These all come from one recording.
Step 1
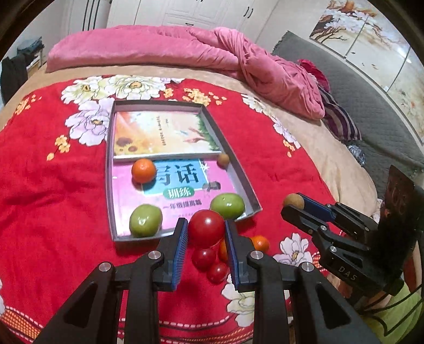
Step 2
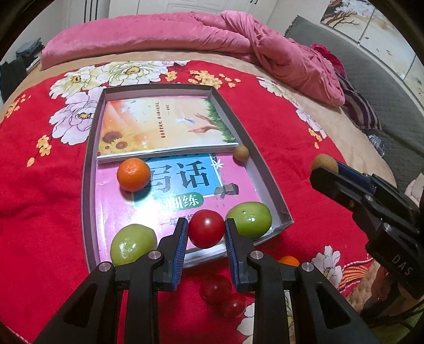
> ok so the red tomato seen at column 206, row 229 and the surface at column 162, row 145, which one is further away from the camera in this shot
The surface at column 162, row 145
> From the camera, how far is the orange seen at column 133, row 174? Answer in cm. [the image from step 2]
16.3 cm
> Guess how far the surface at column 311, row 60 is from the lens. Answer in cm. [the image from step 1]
126.1 cm
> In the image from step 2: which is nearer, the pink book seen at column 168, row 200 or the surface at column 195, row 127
The pink book seen at column 168, row 200
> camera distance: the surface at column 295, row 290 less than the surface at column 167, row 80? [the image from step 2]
Yep
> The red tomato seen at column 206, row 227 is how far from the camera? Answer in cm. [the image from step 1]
10.9 cm
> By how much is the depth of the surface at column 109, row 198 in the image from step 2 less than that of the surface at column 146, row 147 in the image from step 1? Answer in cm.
11.2 cm
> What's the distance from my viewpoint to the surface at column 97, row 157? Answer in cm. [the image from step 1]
23.8 cm
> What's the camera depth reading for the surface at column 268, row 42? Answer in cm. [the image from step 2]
47.1 cm
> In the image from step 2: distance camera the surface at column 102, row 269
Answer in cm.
5.8 cm
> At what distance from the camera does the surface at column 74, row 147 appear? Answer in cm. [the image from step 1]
22.2 cm
